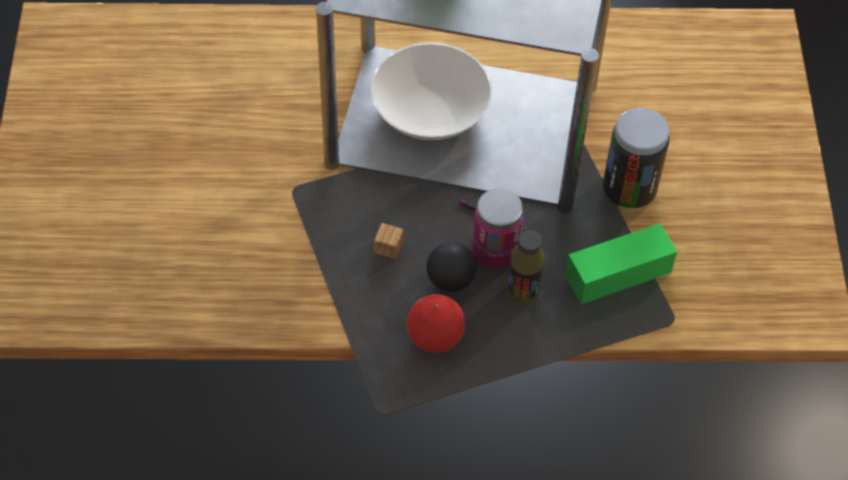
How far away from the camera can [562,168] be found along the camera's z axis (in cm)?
219.5

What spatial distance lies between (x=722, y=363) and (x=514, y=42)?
1.34 m

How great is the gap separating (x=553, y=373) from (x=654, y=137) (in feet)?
3.47

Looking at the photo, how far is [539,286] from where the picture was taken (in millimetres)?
2057

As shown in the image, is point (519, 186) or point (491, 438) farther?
point (491, 438)

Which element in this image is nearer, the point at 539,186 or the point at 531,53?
the point at 539,186

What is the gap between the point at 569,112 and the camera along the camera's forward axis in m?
2.25

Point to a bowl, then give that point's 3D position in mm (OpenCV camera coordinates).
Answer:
(431, 90), at (11, -217, 2265)

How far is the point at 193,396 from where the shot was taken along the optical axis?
9.841 feet

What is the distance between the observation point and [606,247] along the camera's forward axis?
2066mm

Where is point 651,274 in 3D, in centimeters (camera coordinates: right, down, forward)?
(30.5, 4.6, 208.7)

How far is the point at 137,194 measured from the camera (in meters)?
2.16

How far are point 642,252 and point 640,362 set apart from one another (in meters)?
1.03

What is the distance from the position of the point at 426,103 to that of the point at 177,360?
102.5cm

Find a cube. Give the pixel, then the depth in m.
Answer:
[388, 241], 2.088 m

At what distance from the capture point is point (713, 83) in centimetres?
229.7

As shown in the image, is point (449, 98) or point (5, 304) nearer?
point (5, 304)

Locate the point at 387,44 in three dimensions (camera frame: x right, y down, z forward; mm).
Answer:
(-55, -292, 2327)

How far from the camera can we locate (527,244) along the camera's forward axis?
6.490ft
